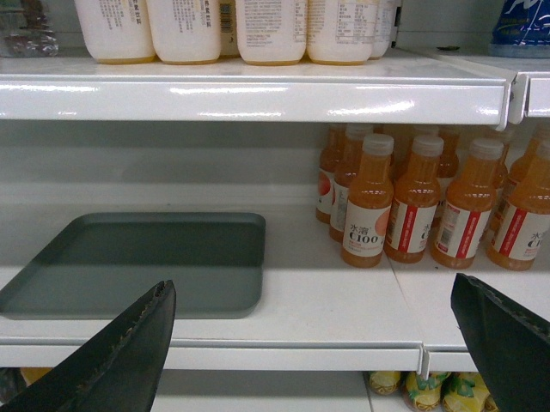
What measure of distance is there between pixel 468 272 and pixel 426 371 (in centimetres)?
19.7

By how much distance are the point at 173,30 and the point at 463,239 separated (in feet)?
1.490

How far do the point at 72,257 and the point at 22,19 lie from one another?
32.7 centimetres

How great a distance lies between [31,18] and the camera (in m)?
0.383

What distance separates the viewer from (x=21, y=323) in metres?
0.423

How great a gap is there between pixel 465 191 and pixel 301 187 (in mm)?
288

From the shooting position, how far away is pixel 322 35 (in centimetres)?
30.1

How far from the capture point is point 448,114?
0.250 meters

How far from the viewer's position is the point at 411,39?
56.5 centimetres

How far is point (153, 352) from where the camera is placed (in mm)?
86

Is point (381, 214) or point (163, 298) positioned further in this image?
point (381, 214)

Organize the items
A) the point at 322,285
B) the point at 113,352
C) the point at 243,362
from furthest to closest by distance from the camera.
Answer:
1. the point at 322,285
2. the point at 243,362
3. the point at 113,352

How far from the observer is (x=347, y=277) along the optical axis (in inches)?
19.76

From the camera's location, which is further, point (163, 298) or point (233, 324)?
point (233, 324)

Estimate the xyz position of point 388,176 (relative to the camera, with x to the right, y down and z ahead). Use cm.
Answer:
(14.5, -5.0, 47.3)

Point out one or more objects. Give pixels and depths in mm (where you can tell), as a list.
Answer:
- bottles (412, 207): 481 mm
- silver tray (147, 262)

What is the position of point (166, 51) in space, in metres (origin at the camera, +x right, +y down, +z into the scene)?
(-0.108, -0.149, 0.317)

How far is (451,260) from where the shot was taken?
517 millimetres
